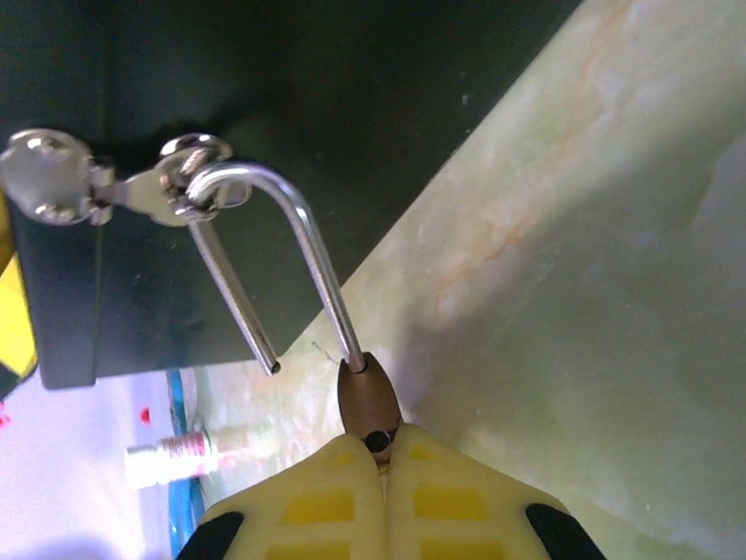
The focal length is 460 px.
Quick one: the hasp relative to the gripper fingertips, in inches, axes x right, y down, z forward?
(-1.8, -2.1, -0.6)

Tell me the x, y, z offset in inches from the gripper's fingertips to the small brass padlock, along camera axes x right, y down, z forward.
(-0.1, -0.3, 0.4)

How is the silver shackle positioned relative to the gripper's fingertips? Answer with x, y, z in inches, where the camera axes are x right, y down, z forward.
(-0.6, -1.7, -0.1)

